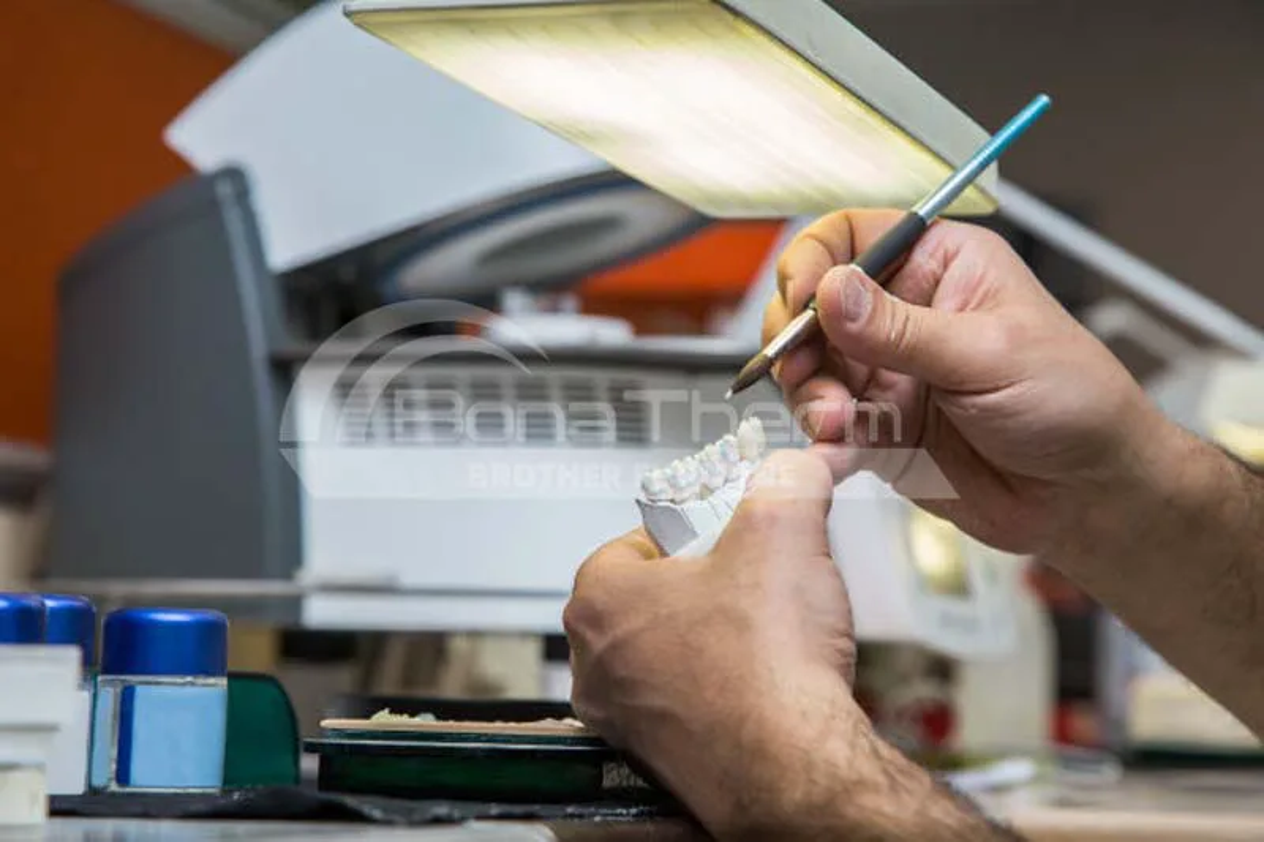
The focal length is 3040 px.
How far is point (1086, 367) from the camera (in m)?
1.251
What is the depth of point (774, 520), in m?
0.977
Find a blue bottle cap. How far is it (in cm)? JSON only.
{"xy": [165, 643], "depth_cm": 101.9}
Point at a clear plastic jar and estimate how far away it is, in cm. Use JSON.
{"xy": [161, 702], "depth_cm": 101.6}
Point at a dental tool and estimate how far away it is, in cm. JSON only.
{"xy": [895, 242], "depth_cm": 114.3}
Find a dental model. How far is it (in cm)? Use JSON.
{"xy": [700, 492], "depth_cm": 101.9}
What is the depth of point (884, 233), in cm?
115.3
